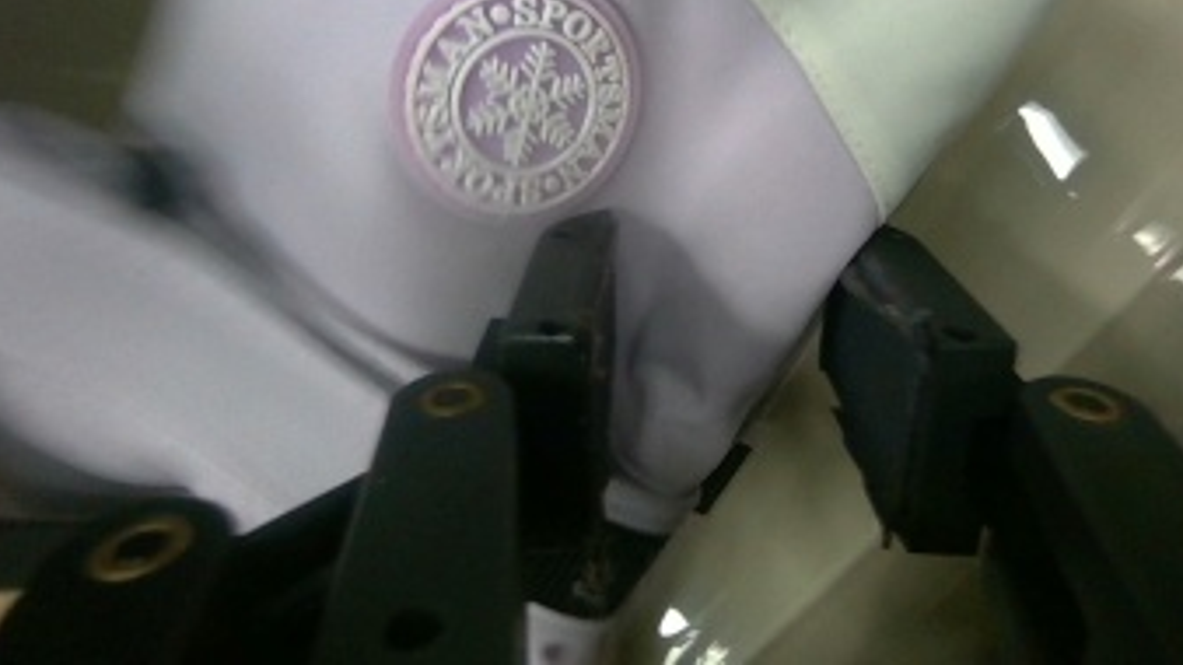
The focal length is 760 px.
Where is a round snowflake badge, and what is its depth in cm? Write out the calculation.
Position in the image: (516, 68)
Opposite edges: (397, 94), (635, 94)
Span in the image = 635 − 397 = 238 px
Real span ≈ 2.7 cm
Depth = focal length × real span / span in the image = 760 × 2.7 / 238 = 8.6 cm
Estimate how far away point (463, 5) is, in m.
0.084
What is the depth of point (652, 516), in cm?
9.6
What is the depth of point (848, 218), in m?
0.087
